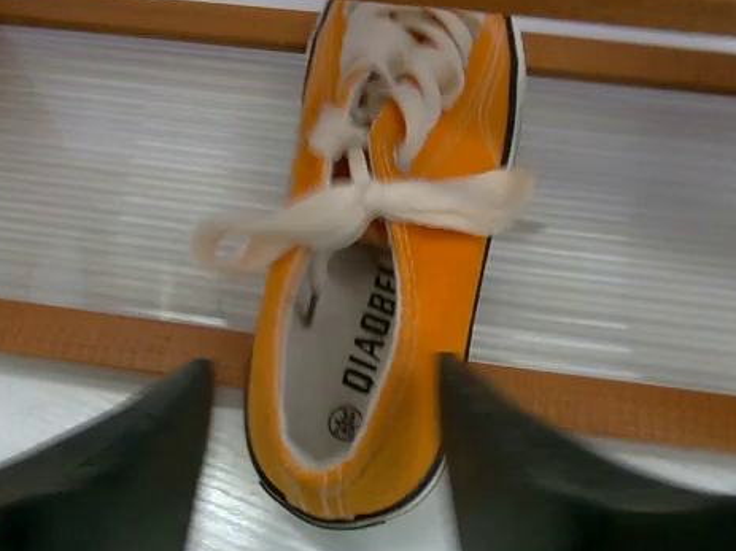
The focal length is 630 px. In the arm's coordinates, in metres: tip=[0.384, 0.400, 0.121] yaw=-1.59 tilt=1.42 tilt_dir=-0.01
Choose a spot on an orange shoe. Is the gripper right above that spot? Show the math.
Orange shoe: at (407, 183)
Going straight down, the gripper lands at: (335, 471)
Gap right in the picture ≈ 0.024 m
Gap up in the picture ≈ 0.057 m
Picture right, in the arm's axes = (cos(yaw), sin(yaw)) = (cos(-1.59), sin(-1.59)) = (-0.019, -1.000)
Picture up, in the arm's axes = (-sin(yaw), cos(yaw)) = (1.000, -0.019)
Move = gap right × picture right + gap up × picture up = 0.024 × (-0.019, -1.000) + 0.057 × (1.000, -0.019) = (0.057, -0.025) m
Target = tip + move = (0.384, 0.400) + (0.057, -0.025) = (0.441, 0.375) m
Length of the move = √(0.057² + (-0.025)²) = 0.062 m
Lined up (within 0.02 m)? 0.062 ≥ 0.02, so no
